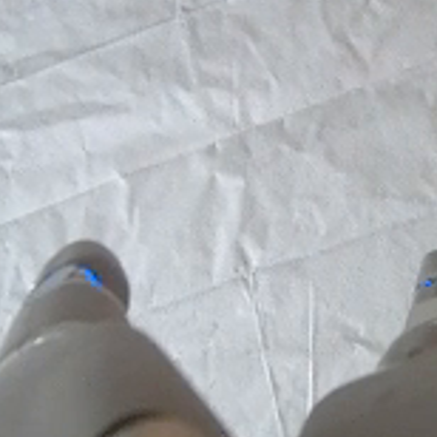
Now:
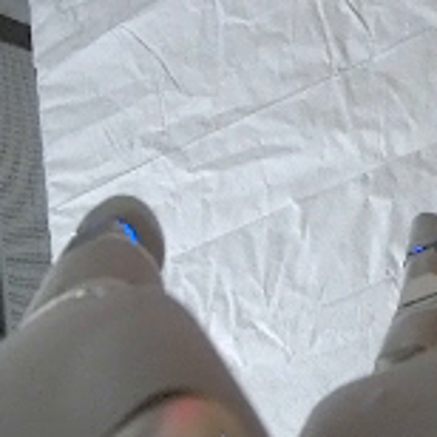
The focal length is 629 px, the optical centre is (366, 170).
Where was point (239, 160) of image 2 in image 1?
[50, 119]
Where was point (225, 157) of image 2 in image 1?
[31, 114]
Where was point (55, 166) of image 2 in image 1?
out of view
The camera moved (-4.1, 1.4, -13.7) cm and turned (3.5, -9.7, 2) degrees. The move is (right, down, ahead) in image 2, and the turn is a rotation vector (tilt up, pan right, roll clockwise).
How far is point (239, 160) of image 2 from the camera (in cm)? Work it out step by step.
Match in image 1: (50, 119)
Lens distortion: small
With the camera's turn undone = (50, 119) rotated by (-3.5, 9.7, -2) degrees = (174, 168)
Shift in x = 174 − 239 = -65 px
Pixels from centre = 174 − 366 = -192 px
Depth = (focal length × move right − pixels from centre × move ahead) / shift = (629 × (-4.1) − (-192) × (-13.7)) / (-65) = (-2578.9 − 2630.4) / (-65) = -5209.3 / (-65) = 80.1 cm
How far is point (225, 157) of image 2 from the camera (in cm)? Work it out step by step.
Match in image 1: (31, 114)
Lens distortion: small, but non-square pixels can throw off triangulation
Estimated depth ≈ 80.2 cm
